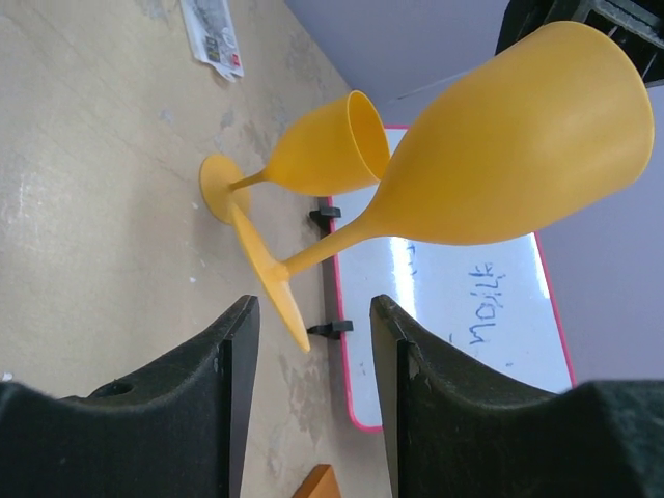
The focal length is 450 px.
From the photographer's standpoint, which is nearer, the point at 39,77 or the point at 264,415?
the point at 39,77

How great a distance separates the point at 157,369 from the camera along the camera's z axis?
0.275 ft

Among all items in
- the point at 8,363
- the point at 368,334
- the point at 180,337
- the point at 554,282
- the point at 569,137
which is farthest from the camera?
the point at 554,282

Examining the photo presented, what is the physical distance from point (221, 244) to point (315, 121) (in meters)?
0.15

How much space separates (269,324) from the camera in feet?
1.57

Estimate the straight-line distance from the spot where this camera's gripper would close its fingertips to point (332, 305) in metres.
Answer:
0.44

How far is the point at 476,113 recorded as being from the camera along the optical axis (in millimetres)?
181

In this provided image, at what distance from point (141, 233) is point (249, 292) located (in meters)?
0.14

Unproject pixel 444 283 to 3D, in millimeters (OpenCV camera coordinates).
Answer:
(148, 46, 600)

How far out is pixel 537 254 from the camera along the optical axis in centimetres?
64.0

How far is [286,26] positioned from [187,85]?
0.29m

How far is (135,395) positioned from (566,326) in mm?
715

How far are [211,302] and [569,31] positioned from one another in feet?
1.10

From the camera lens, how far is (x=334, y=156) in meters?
0.36

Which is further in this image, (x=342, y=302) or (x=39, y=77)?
(x=342, y=302)

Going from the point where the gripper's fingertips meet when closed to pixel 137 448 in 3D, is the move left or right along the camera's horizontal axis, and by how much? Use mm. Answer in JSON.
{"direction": "left", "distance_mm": 17}

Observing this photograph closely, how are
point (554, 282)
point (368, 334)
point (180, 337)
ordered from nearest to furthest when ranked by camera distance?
point (180, 337), point (368, 334), point (554, 282)

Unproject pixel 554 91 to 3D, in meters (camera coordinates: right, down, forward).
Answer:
(0.085, -0.060, 0.174)

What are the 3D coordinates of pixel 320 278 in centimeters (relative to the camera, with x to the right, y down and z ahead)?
(-1.7, 3.9, 59.7)

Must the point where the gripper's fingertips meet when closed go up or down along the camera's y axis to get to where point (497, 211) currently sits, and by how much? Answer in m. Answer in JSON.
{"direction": "up", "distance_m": 0.033}

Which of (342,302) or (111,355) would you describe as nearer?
(111,355)

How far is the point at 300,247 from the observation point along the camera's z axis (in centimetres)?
57.2

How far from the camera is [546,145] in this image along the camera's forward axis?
174mm

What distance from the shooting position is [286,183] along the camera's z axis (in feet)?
1.31

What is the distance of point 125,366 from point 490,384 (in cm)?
30.7

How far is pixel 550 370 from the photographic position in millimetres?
579

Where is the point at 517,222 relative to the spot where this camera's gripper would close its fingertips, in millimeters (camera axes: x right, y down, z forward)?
(84, -29, 42)
